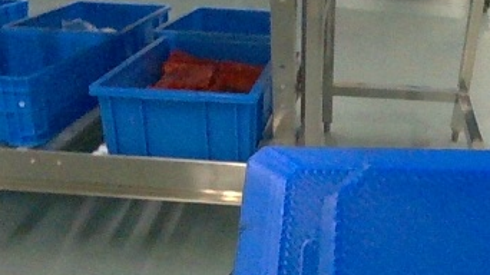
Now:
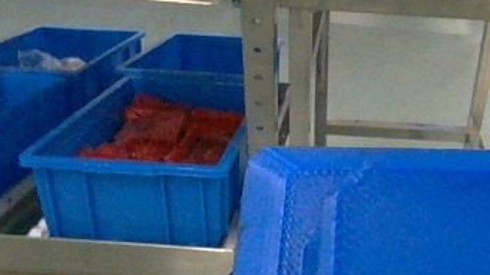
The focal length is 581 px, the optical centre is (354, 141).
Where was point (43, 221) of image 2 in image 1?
[103, 145]
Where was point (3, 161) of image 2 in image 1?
[64, 101]
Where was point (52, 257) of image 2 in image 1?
[112, 171]
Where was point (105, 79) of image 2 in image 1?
[139, 42]
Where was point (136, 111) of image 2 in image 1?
[172, 64]
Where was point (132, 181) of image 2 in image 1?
[179, 107]
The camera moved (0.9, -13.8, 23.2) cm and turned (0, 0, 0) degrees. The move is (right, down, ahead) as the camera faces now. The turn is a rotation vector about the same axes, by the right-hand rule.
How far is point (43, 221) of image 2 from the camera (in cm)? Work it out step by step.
Same point in image 1: (103, 145)
Lens distortion: small
With the camera's turn undone = (103, 145) rotated by (0, 0, 0) degrees = (103, 145)
Disparity in y = 145 - 221 = -76 px
Pixels from centre = 145 - 141 = 4 px
Depth = (focal length · move down - pixels from centre · move ahead) / disparity = (581 · (-13.8) - 4 · 23.2) / (-76) = (-8017.8 - 92.8) / (-76) = -8110.6 / (-76) = 106.7 cm
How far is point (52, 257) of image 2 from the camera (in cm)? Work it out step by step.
Same point in image 1: (112, 171)
Lens distortion: small
With the camera's turn undone = (112, 171) rotated by (0, 0, 0) degrees = (112, 171)
Disparity in y = 171 - 257 = -86 px
Pixels from centre = 171 - 141 = 30 px
Depth = (focal length · move down - pixels from centre · move ahead) / disparity = (581 · (-13.8) - 30 · 23.2) / (-86) = (-8017.8 - 696) / (-86) = -8713.8 / (-86) = 101.3 cm
